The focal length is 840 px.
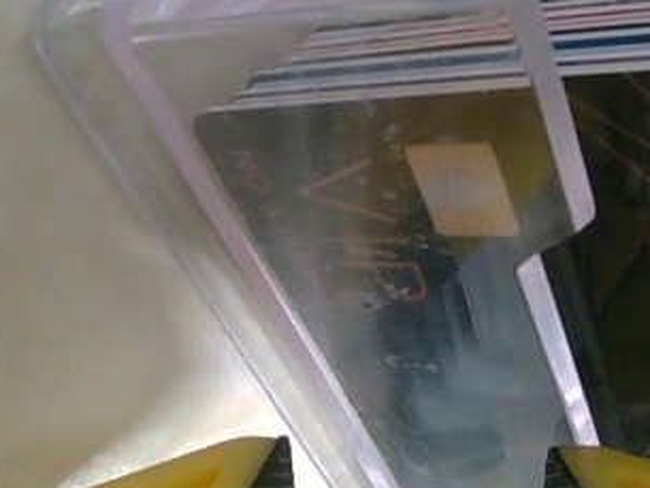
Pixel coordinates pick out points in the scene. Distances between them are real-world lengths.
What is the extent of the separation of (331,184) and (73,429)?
1.65 inches

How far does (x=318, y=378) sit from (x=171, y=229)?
0.029 m

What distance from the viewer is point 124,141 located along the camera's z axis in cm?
9.0

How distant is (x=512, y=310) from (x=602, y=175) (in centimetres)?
1.9

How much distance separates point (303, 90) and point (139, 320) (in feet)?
0.121

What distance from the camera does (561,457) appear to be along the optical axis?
0.086 m

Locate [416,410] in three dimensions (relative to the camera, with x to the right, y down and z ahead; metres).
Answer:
(0.011, 0.020, 0.103)

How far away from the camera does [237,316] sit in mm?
106

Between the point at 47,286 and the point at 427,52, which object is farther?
the point at 47,286

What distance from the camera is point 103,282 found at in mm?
94

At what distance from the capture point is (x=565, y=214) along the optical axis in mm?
69

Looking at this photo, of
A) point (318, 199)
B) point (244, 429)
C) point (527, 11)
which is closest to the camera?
point (527, 11)

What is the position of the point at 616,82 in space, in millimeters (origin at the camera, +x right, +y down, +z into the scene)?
(22, -12, 60)

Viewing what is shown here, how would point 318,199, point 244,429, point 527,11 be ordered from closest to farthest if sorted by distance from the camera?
point 527,11 → point 318,199 → point 244,429

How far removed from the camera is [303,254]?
3.59 inches

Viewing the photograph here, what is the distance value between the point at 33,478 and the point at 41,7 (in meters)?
0.050

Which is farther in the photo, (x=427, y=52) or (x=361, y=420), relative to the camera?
(x=361, y=420)

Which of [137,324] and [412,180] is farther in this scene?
[137,324]

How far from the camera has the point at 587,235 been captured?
7.1cm

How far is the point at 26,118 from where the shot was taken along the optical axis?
0.083m

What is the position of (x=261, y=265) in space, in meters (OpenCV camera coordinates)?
(-0.007, 0.002, 0.098)

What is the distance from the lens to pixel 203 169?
97mm

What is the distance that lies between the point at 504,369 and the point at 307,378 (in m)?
0.033
